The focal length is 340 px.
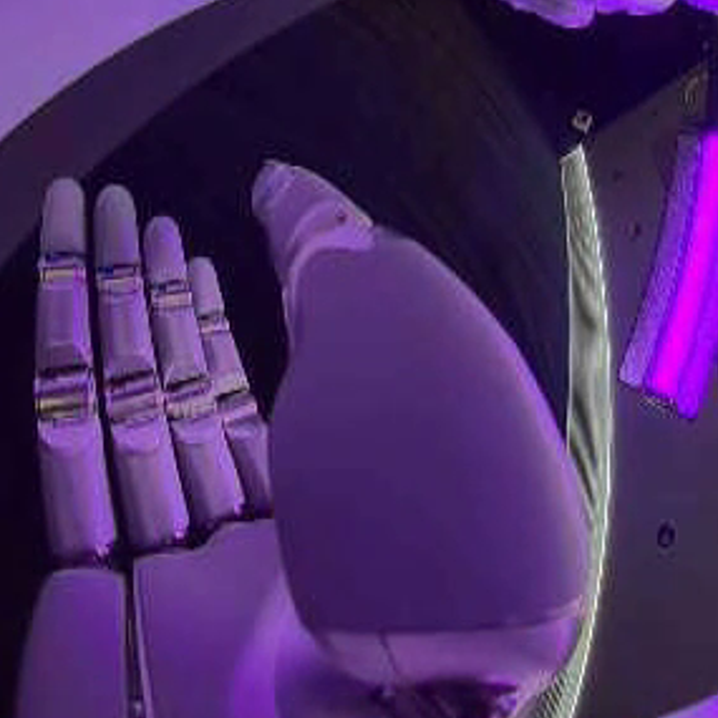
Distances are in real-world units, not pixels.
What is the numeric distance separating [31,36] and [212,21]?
221 mm

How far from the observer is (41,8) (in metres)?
0.08

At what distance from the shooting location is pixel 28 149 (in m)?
0.14

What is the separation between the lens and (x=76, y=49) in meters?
0.12

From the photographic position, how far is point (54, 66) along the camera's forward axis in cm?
11.6

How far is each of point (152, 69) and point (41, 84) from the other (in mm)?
137

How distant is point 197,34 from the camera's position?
0.25 metres

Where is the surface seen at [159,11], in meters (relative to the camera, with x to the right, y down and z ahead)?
(-0.140, -0.205, 0.169)

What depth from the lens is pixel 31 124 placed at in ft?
0.43

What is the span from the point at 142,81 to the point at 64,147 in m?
0.09

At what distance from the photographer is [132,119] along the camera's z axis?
0.818 feet

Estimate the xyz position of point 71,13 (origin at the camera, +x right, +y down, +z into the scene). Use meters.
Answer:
(-0.151, -0.150, 0.102)

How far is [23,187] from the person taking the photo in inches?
6.26

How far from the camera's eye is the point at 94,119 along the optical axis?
0.640 ft

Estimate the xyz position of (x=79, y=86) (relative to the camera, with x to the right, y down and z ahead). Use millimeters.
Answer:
(-192, -152, 154)
